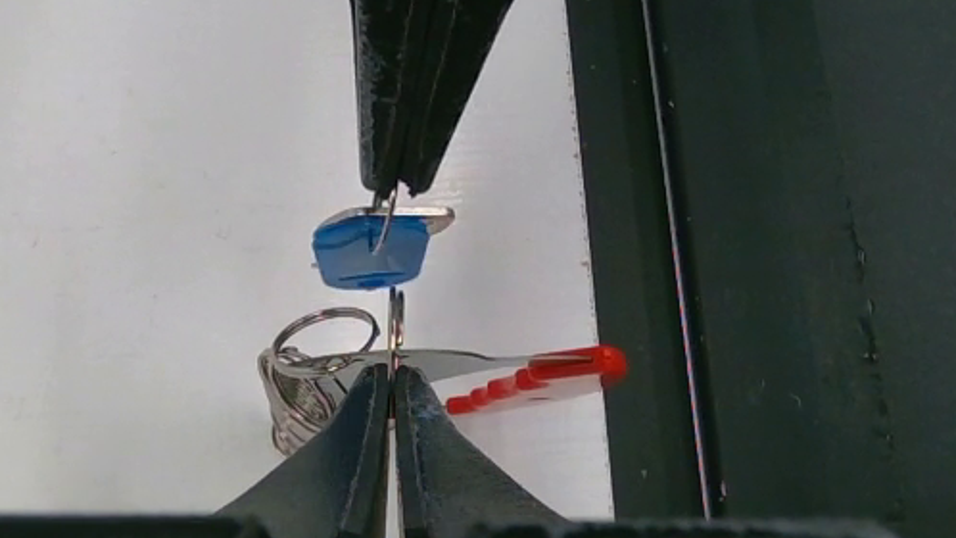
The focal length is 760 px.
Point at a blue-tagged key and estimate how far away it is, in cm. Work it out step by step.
Pixel: (359, 258)
Edge pixels: (313, 248), (427, 248)
Apparent size = 427 - 313 = 114 px
Physical size: about 2.1 cm
Distance from the camera = focal length * physical size / apparent size = 760 * 2.1 / 114 = 14.0 cm
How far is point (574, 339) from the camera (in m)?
0.285
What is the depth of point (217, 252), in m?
0.303
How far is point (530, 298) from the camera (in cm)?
29.0
